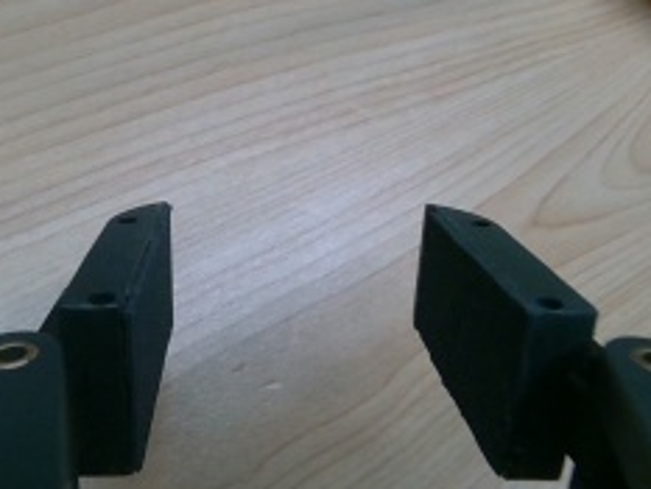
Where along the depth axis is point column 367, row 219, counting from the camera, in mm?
Around 152 mm.
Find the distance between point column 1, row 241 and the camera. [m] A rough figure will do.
Around 0.12 m.
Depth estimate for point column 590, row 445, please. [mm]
Around 73 mm.
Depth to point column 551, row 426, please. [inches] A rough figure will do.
Around 3 in.
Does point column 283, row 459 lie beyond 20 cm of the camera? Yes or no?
No.
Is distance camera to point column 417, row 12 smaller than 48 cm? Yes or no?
Yes.
